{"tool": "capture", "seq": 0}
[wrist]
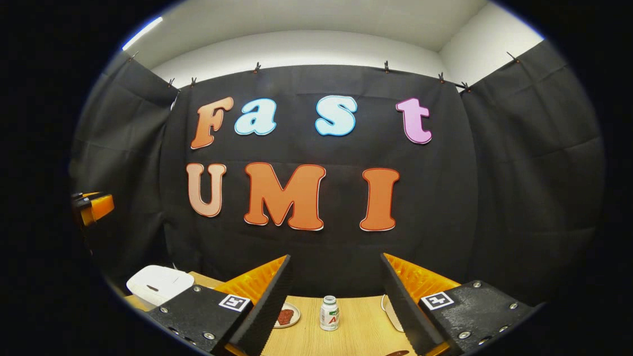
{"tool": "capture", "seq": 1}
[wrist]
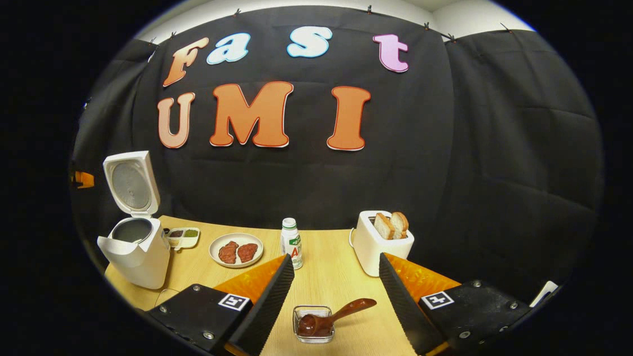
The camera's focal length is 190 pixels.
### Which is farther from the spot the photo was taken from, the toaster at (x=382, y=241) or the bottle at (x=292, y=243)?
the bottle

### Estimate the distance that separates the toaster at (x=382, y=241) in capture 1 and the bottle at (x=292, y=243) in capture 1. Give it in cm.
about 23.2 centimetres

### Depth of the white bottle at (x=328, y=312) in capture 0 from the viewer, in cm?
about 37.5 centimetres

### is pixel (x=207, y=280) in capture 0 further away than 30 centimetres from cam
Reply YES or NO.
YES

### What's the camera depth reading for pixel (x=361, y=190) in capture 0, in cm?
about 72.7 centimetres

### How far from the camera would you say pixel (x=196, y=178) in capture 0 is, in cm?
about 76.5 centimetres

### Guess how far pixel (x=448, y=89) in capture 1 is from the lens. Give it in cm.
about 66.7 centimetres

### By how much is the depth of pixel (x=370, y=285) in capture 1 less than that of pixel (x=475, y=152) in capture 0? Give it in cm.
31.0 centimetres

